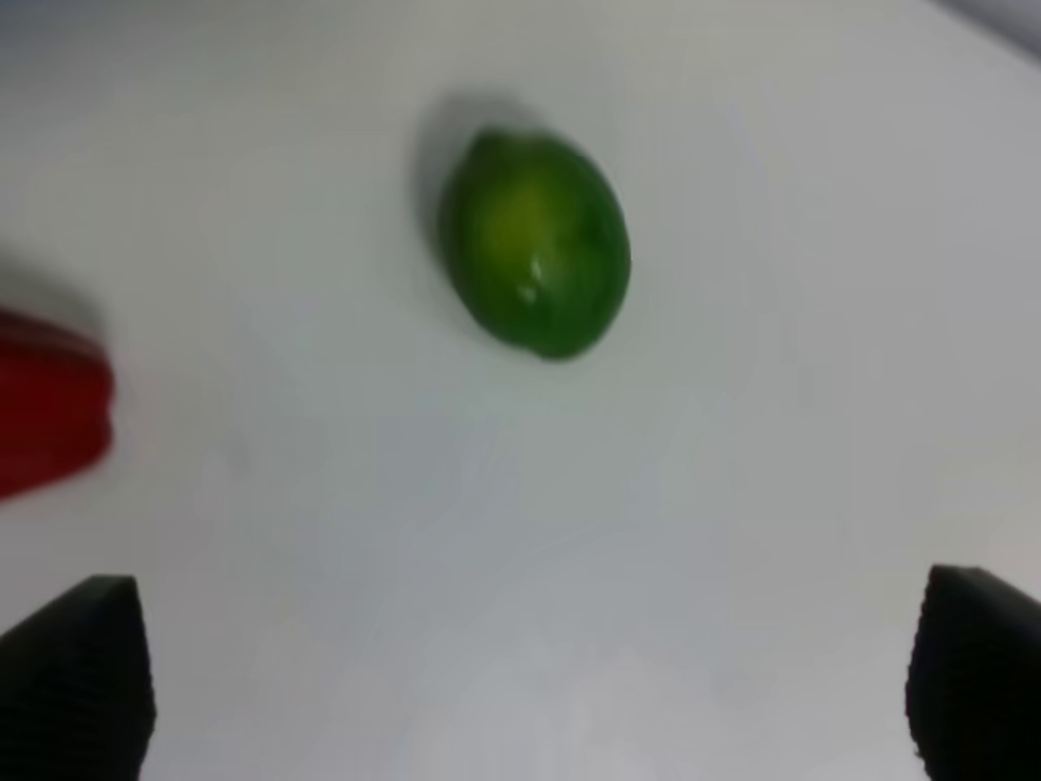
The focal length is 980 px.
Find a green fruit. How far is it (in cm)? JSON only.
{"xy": [534, 239], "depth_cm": 32.2}
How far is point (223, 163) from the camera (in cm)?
36.7
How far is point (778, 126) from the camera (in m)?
0.409
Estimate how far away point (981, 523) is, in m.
0.428
